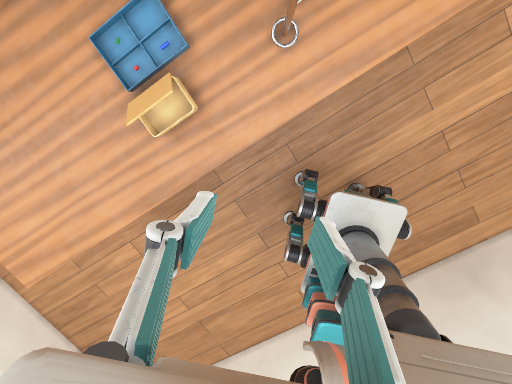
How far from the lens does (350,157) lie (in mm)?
1475

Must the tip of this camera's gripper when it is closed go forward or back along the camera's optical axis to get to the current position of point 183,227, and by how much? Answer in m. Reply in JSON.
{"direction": "back", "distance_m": 0.037}

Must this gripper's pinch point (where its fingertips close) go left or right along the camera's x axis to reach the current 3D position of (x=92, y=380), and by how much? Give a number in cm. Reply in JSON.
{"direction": "left", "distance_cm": 3.1}

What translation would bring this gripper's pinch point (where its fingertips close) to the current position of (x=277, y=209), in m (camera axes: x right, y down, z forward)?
(0.129, 0.083, 1.422)

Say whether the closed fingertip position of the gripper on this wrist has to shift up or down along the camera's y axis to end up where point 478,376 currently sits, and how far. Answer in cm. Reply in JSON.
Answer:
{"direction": "down", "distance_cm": 29.3}

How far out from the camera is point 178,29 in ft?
2.103

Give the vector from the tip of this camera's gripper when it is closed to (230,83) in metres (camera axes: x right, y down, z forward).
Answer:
(-0.073, -0.316, 0.517)

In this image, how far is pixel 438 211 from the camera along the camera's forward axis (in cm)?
155.9

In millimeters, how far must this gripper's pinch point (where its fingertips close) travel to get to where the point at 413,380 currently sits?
437

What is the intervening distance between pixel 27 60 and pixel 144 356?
3.075 ft

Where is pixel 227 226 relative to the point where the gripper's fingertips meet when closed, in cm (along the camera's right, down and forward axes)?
(-18.7, 19.5, 147.1)

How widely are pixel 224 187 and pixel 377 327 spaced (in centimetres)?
148.8

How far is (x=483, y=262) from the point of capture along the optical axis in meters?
1.499

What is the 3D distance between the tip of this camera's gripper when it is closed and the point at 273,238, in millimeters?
1516

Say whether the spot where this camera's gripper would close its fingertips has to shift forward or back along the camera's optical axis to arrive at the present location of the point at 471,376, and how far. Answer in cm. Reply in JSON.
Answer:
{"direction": "forward", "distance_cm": 27.0}

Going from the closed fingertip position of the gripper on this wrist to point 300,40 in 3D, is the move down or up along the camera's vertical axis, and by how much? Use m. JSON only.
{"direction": "up", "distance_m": 0.409}

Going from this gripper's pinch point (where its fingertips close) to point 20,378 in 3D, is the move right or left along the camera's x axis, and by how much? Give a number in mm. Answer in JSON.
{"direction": "left", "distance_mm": 41}

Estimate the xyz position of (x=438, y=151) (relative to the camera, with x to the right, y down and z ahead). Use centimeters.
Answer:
(102.9, -22.8, 144.7)

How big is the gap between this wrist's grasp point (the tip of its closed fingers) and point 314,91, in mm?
613

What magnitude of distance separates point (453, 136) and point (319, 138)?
734 millimetres
